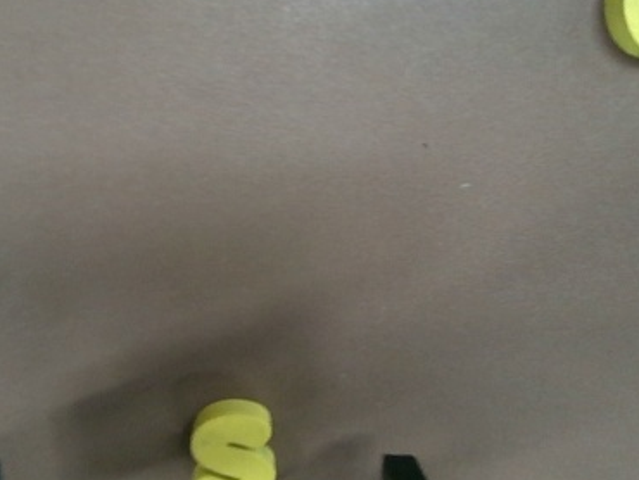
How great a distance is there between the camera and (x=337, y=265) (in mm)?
158

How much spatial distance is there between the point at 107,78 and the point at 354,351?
0.09 metres

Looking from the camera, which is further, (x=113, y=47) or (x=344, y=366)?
(x=344, y=366)

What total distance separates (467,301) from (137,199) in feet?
0.27

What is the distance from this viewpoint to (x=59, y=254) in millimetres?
148

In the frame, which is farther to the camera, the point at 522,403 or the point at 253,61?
the point at 522,403

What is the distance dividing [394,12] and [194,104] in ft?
0.16

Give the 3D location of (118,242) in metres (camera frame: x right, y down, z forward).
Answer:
(-0.046, 0.001, 0.149)

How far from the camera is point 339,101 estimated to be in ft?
0.49

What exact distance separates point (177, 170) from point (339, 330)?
54 mm

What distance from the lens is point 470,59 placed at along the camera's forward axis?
15.2 cm

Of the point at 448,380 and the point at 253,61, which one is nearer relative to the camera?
the point at 253,61

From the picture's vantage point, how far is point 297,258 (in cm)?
15.6

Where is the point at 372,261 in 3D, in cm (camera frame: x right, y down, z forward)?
(1.2, 0.5, 15.8)

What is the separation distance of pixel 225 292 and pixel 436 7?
79 mm

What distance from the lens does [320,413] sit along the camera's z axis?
165mm

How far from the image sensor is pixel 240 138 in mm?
148

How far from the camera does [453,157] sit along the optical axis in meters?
0.16

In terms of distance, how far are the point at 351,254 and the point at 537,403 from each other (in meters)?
0.06

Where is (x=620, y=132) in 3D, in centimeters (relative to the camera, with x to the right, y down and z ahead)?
(6.8, -2.5, 16.0)

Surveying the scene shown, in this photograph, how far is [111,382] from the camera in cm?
15.6
